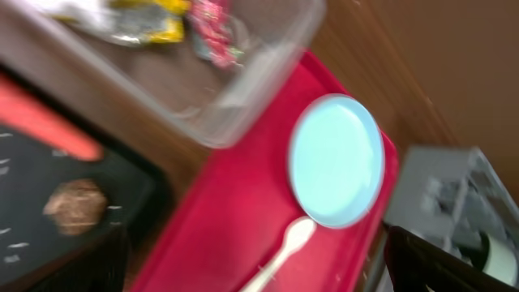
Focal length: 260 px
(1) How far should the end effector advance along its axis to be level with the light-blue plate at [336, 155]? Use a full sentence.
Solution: The fingertips would come level with the light-blue plate at [336, 155] after a forward move of 27.6cm.
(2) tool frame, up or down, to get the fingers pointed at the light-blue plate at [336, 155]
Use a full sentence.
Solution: To aim directly at the light-blue plate at [336, 155], the end effector must shift, in its own frame, down.
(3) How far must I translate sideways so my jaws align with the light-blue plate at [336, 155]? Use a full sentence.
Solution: In the left-right direction, the light-blue plate at [336, 155] is displaced from the claw by 11.3cm right.
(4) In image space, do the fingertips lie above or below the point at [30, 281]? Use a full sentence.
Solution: The fingertips appear above the point at [30, 281] in the shot.
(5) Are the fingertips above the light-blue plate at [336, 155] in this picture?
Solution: No.
